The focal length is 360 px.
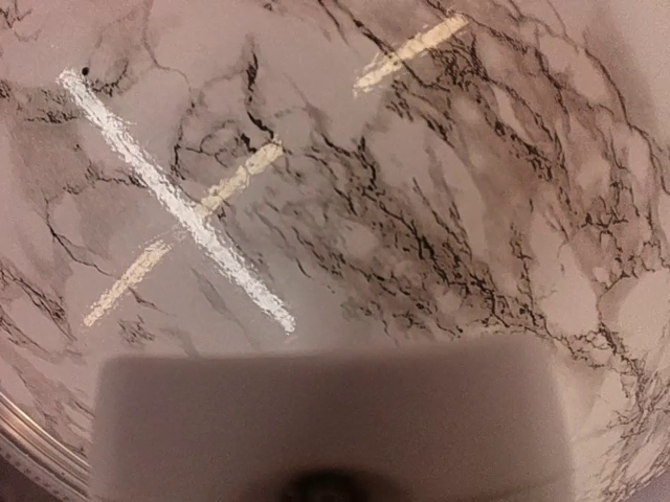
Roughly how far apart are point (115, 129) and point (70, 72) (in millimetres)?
28

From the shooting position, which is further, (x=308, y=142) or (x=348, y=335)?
(x=348, y=335)

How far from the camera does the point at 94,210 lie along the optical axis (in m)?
0.108

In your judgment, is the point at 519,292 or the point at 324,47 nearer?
the point at 324,47

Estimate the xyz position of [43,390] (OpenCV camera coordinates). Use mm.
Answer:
(-160, 80, 149)

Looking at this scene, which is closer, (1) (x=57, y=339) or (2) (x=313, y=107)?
(2) (x=313, y=107)

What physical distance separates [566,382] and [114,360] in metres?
0.220

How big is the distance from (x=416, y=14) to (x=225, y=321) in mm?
120

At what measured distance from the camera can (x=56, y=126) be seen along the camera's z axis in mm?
95

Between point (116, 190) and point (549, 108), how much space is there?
0.146 metres

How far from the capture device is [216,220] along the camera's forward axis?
0.365ft

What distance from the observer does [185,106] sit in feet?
0.315

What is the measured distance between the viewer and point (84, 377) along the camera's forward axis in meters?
0.142

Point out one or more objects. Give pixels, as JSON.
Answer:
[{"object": "blurred pale slab", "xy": [335, 419]}]

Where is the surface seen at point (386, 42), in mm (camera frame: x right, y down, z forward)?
(17, -58, 90)

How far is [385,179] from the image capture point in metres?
0.107

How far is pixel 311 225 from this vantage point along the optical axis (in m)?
0.112

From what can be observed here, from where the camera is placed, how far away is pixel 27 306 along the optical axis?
4.94 inches
